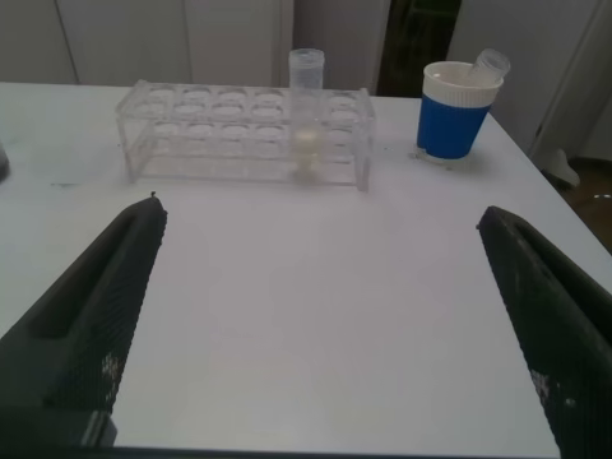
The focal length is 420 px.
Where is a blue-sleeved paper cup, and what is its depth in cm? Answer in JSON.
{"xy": [457, 102], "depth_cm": 40.6}
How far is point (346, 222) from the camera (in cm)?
37.3
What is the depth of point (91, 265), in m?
0.091
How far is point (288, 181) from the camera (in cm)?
41.8
